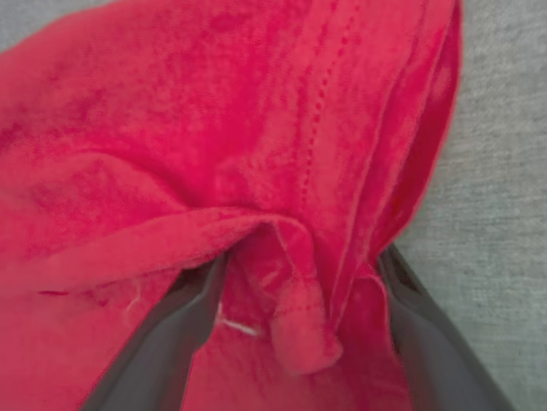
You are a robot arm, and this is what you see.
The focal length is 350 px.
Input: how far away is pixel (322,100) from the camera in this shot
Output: Maybe 84 mm.
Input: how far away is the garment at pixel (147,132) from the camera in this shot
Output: Maybe 104 mm.
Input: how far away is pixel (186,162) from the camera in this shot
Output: Maybe 102 mm.
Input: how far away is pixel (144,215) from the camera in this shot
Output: Maybe 106 mm.
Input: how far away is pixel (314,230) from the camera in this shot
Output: Maybe 90 mm.
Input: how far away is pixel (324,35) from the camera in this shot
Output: Maybe 83 mm.
